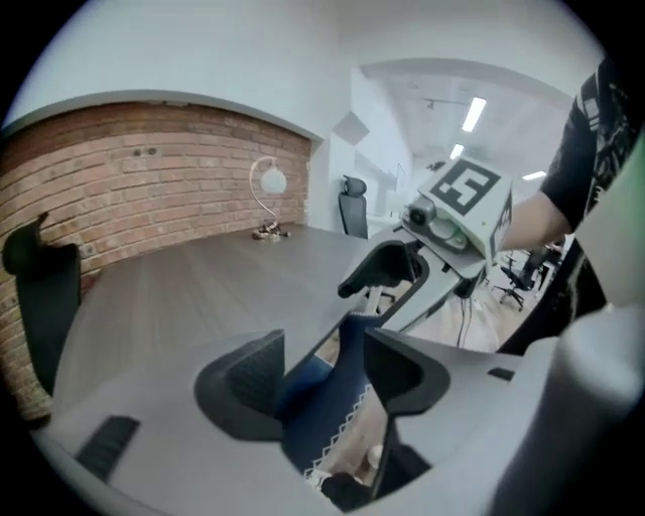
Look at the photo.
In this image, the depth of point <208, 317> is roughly 24 cm.
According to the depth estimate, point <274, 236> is 73 cm from the camera.
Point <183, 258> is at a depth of 44 cm.
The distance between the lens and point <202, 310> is 26 cm.
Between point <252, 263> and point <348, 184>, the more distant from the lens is point <348, 184>.
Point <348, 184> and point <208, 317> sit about 115 cm from each other.
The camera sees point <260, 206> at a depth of 89 cm.
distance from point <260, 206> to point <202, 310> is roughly 78 cm
